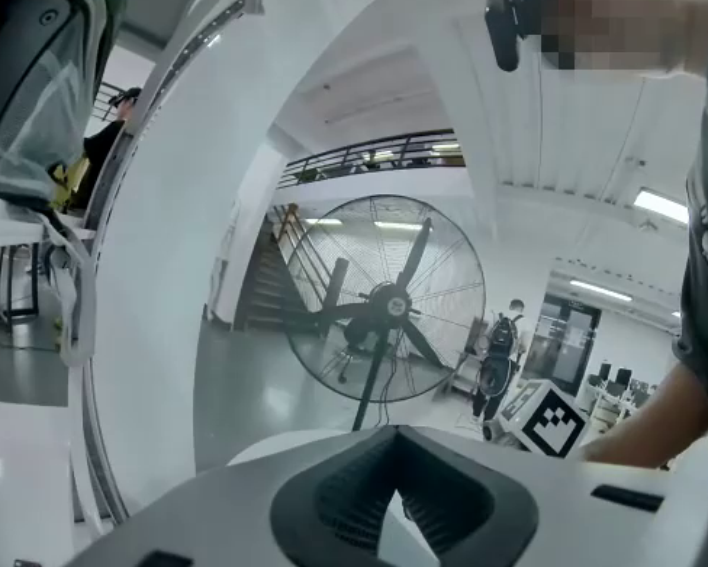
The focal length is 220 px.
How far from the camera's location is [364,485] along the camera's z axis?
0.066 meters

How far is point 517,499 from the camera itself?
0.029 meters

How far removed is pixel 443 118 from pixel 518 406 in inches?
174.92

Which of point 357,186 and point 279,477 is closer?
point 279,477

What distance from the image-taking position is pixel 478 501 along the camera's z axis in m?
0.038

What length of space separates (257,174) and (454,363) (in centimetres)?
282.7

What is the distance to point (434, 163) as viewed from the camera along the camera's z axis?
3024 millimetres

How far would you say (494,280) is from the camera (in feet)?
9.519

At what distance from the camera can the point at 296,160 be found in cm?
542.0

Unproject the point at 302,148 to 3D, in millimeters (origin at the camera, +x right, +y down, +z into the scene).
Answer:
(-1417, -3554, 5470)

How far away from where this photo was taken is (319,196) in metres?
3.962

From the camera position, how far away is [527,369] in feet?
10.631

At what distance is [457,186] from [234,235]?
2.724m

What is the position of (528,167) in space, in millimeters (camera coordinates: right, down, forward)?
(1708, -1263, 1715)

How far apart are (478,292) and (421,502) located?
854 mm

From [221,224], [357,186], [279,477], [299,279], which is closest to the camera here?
[279,477]

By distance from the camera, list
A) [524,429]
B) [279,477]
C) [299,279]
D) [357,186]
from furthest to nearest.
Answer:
[357,186] → [299,279] → [524,429] → [279,477]

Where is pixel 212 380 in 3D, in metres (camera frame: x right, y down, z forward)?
(-1.094, 0.693, 1.452)

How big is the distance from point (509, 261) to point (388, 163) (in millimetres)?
2580

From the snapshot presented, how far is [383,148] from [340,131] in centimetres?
178.5

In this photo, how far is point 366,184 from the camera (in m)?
3.349

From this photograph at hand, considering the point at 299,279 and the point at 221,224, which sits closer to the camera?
the point at 221,224

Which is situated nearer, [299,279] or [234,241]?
[299,279]
